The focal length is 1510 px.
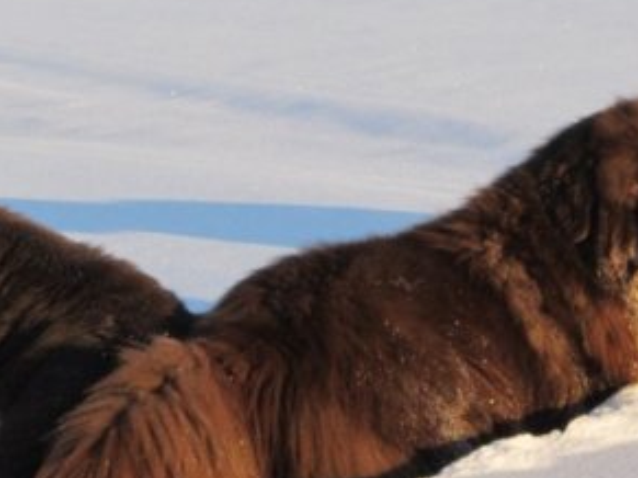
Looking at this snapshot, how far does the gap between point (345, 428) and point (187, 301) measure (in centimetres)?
246

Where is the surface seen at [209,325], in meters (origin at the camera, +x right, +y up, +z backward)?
(-0.32, -0.25, -4.50)

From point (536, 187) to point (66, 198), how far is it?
4.83m

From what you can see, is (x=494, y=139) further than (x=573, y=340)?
Yes

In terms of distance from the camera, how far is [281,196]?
29.4 ft

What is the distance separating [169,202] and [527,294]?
176 inches

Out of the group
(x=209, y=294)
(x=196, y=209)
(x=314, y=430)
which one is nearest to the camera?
(x=314, y=430)

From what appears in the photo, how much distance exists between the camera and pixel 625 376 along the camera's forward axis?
15.1ft

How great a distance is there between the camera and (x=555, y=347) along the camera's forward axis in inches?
180

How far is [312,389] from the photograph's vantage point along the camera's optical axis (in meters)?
4.23

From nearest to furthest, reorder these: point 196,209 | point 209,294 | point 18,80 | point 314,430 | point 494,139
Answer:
1. point 314,430
2. point 209,294
3. point 196,209
4. point 494,139
5. point 18,80

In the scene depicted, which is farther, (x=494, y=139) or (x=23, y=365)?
(x=494, y=139)

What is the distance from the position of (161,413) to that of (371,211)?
4527mm

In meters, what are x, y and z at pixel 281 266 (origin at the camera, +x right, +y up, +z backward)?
(-0.11, -0.08, -4.66)

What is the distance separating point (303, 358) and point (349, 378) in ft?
0.47

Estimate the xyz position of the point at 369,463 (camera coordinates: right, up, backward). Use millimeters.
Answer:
(139, -618, -4190)

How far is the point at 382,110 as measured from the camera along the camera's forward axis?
41.4 feet

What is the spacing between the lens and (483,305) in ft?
14.9

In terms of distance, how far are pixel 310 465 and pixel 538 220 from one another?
3.65 feet

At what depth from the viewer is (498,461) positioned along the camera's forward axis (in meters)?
3.97

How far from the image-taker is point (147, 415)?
3.99m

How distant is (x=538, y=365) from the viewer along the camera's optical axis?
4.52 metres

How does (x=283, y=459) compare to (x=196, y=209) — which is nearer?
(x=283, y=459)
